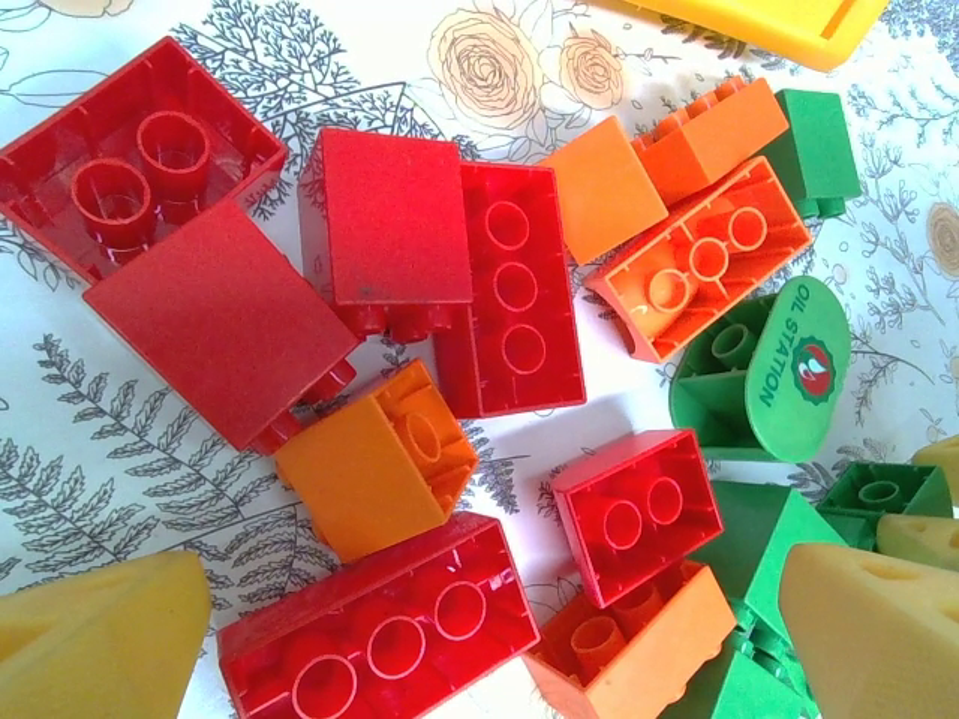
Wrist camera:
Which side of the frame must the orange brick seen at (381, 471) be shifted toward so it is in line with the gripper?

right

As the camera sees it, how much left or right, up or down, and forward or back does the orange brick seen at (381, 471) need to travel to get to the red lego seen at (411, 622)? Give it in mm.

6 to the right / 34 down / 4 forward

